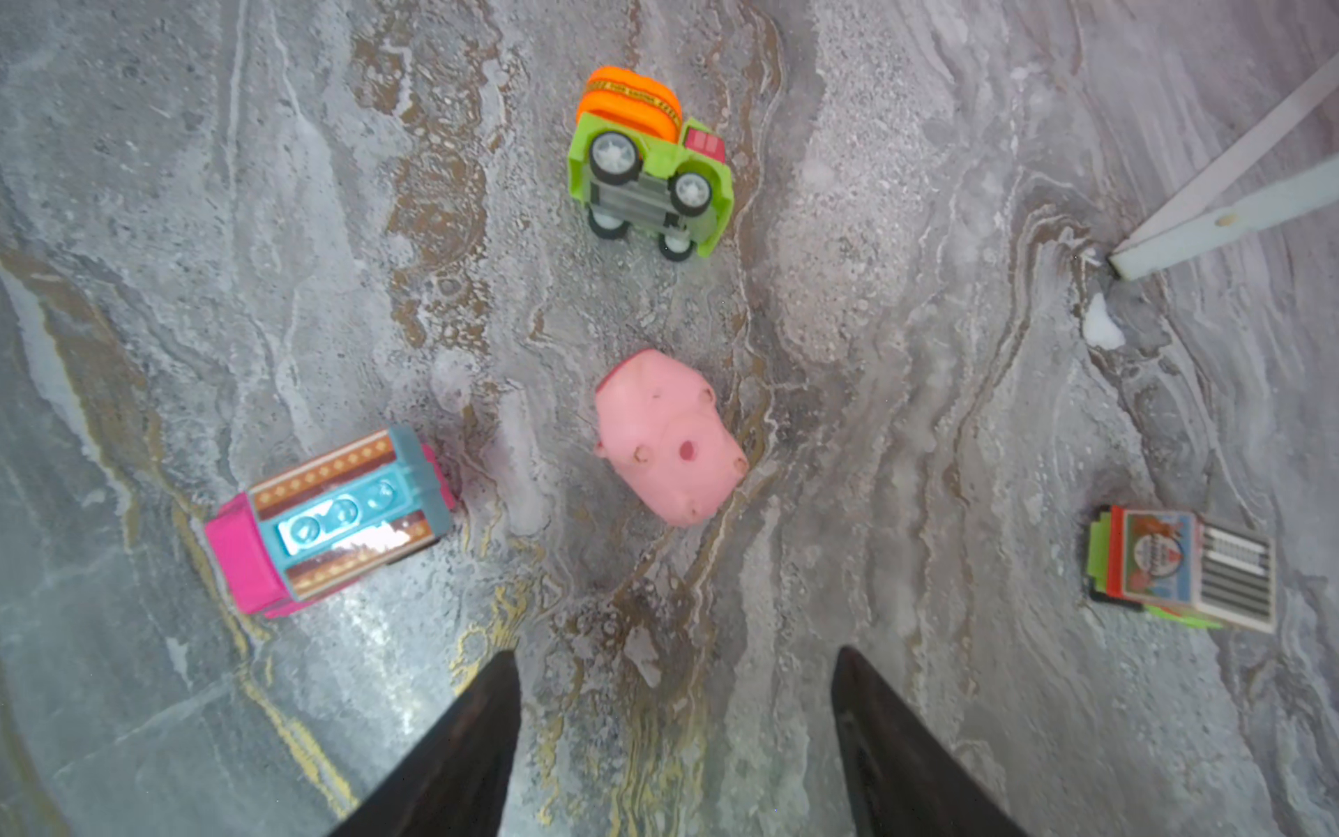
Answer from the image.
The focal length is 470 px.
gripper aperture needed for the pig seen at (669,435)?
4.3 cm
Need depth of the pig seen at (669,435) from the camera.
11.6 cm
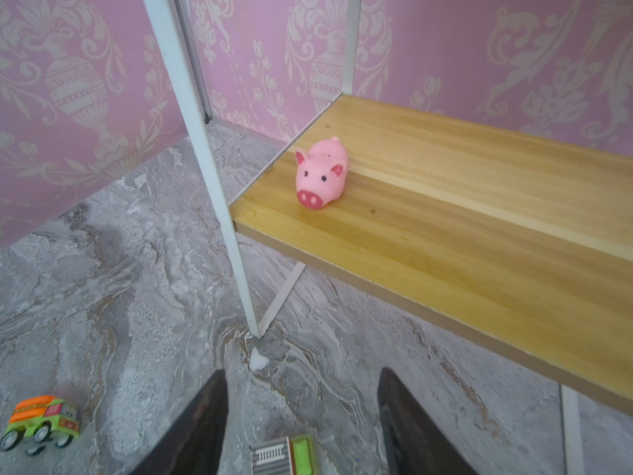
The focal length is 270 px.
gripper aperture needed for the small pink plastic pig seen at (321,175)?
3.1 cm
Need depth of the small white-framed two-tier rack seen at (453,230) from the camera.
15.9 cm
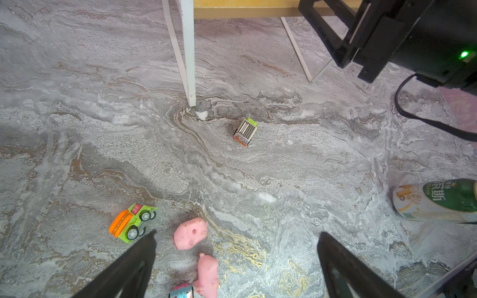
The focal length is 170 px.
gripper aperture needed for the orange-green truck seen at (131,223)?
3.7 cm
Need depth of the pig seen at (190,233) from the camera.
22.3 cm
